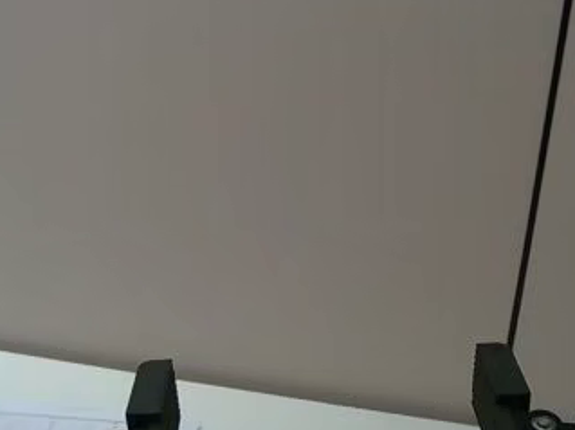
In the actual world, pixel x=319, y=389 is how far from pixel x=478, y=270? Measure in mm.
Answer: 130 mm
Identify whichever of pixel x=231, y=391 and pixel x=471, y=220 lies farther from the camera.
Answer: pixel x=231, y=391
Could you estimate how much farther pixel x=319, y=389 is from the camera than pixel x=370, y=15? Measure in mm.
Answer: 108 mm
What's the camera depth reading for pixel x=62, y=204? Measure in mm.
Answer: 431 mm
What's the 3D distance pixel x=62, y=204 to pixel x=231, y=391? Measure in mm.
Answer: 155 mm
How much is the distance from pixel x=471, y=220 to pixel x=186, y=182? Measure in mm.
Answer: 159 mm
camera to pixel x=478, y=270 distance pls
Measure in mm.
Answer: 387 mm
